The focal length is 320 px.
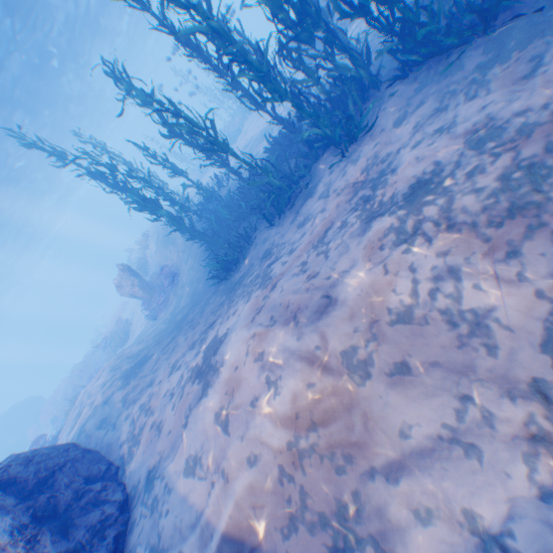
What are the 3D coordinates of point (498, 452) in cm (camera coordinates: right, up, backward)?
(205, -161, -311)

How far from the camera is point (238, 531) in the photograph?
4.07m

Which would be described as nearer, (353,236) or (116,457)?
(353,236)

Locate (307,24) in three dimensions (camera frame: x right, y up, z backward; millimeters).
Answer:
(703, 5733, -6965)

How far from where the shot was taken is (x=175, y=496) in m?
4.87

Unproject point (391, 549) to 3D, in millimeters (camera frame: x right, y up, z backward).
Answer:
(1116, -2663, -3310)

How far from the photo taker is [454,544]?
10.2 feet

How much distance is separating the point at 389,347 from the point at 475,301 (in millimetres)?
1043

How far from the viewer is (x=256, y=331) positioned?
5.11 meters

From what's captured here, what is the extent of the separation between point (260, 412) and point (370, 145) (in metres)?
5.94

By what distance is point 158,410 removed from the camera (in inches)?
272

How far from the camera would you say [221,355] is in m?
5.56

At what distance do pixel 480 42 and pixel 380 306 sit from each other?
540 cm

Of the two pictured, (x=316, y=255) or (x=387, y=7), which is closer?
(x=316, y=255)

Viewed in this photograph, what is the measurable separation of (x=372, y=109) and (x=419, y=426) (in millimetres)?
7269

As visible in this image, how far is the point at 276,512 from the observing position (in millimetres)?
3897

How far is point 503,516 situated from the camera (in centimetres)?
299

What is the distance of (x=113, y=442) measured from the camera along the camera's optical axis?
26.0 feet

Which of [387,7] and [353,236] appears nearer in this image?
[353,236]

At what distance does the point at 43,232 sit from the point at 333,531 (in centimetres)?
5167

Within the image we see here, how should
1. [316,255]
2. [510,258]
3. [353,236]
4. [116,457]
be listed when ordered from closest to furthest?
1. [510,258]
2. [353,236]
3. [316,255]
4. [116,457]

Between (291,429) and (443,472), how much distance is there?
164cm

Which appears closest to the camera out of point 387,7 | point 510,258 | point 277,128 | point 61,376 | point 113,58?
point 510,258
